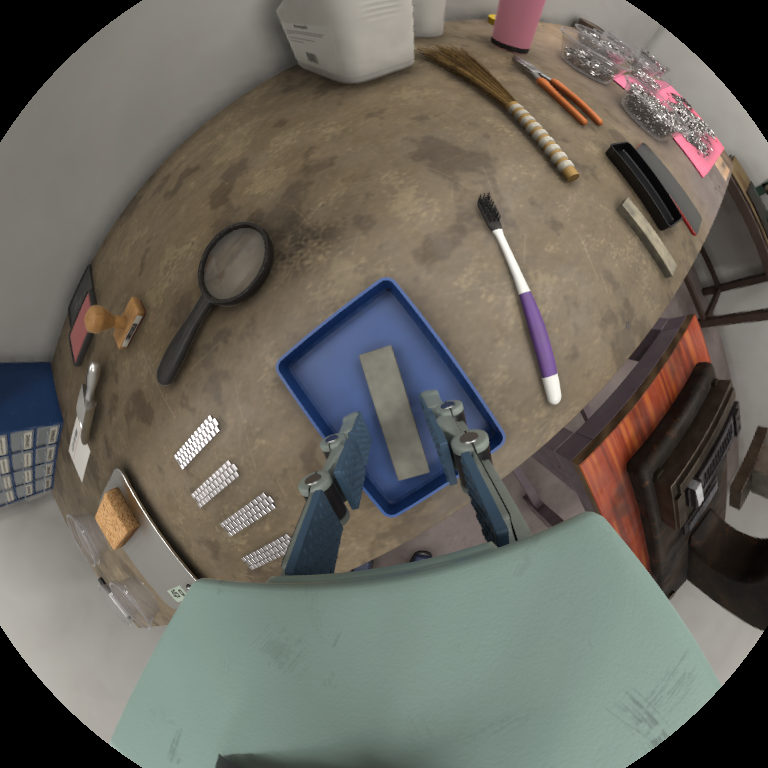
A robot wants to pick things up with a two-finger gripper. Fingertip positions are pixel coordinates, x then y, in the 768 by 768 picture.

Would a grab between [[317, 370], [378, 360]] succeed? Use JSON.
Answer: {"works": false, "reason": "finger_hits_object"}

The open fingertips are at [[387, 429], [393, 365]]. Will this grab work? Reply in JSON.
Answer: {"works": false, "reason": "too_narrow"}

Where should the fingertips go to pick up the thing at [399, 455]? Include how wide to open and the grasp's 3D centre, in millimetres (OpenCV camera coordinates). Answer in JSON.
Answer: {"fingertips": [[366, 422], [425, 404]], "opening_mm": 48, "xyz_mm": [9, 23, 209]}

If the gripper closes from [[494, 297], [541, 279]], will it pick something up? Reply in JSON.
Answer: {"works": true}

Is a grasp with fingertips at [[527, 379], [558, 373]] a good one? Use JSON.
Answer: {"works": false, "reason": "off_balance"}

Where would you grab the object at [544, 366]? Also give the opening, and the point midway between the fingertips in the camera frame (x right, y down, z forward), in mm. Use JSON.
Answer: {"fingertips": [[505, 299], [538, 290]], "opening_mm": 33, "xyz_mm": [114, -73, 196]}

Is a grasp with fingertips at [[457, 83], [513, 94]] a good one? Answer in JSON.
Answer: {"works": true}

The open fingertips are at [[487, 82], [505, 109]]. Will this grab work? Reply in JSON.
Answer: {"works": false, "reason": "too_narrow"}

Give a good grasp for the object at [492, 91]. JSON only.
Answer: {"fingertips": [[486, 108], [526, 104]]}

